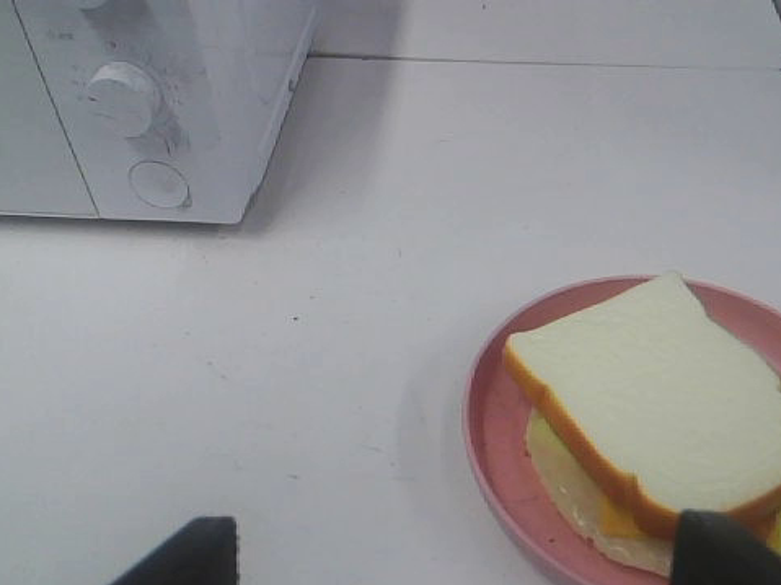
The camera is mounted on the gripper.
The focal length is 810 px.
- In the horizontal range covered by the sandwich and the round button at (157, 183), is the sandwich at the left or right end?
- right
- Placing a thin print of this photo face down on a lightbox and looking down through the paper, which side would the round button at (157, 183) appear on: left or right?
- right
